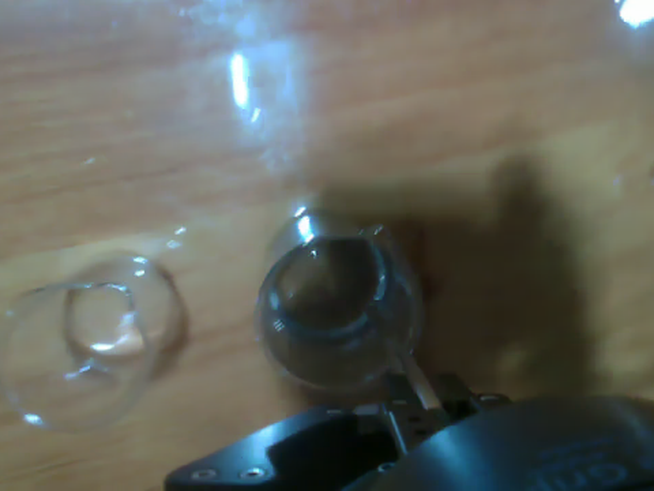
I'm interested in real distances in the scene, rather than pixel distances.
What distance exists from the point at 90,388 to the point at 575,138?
1.213 feet

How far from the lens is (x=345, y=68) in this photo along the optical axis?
0.398m

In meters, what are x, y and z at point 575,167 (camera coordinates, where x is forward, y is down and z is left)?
(0.422, -0.053, -0.168)

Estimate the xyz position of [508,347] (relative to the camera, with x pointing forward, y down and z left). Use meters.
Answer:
(0.442, 0.072, -0.130)

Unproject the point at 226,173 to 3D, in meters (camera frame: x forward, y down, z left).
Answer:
(0.405, -0.047, 0.066)

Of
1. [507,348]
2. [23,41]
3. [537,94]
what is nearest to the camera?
[23,41]

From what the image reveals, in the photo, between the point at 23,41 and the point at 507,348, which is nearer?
the point at 23,41

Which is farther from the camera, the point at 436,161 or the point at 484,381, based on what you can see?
the point at 484,381

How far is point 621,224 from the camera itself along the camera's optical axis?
43.3 cm

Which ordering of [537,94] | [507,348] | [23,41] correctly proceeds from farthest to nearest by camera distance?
1. [507,348]
2. [537,94]
3. [23,41]

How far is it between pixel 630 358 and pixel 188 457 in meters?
0.325

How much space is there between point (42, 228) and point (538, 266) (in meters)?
0.336

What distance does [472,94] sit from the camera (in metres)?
0.407

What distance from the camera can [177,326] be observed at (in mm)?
419

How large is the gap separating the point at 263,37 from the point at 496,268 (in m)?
0.220

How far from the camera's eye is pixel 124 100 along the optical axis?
391 mm

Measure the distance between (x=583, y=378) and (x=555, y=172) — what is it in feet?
0.499

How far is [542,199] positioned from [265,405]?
0.787 feet

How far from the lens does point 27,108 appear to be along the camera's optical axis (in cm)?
38.7

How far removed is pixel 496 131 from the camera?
1.355 feet

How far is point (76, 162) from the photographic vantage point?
0.396 meters

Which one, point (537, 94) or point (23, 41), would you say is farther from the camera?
point (537, 94)

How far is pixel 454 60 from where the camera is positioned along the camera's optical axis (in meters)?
0.402
